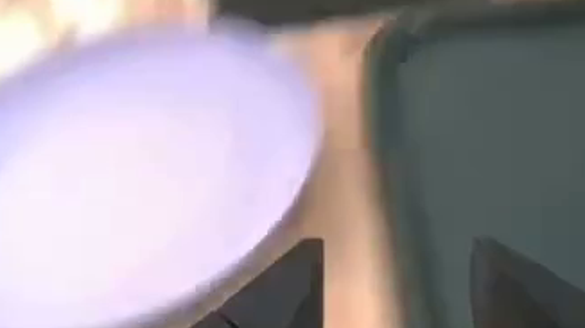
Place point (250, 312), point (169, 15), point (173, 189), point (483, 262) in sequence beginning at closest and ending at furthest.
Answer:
point (250, 312)
point (483, 262)
point (173, 189)
point (169, 15)

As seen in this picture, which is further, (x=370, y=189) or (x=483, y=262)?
(x=370, y=189)

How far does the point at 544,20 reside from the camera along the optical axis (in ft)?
1.359

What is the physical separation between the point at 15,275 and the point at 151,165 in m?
0.098

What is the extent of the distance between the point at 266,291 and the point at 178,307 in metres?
0.232

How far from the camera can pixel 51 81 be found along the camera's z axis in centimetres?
43.0

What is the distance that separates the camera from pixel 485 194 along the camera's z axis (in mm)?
320

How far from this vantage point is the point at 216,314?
75mm

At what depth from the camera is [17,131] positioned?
1.349 feet

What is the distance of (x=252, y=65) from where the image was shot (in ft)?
1.338

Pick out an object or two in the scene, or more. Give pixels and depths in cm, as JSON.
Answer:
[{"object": "plate", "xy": [106, 192], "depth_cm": 37.0}]

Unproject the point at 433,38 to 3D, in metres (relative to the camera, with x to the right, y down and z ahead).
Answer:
(0.104, -0.092, 0.422)

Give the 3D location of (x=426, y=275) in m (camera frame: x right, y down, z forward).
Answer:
(0.068, 0.056, 0.290)

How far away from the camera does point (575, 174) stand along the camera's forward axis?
1.050 feet

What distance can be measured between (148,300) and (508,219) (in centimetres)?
19.6

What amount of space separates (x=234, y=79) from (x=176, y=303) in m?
0.172

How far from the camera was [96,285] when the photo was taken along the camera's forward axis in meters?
0.323

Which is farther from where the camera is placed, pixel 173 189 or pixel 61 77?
pixel 61 77
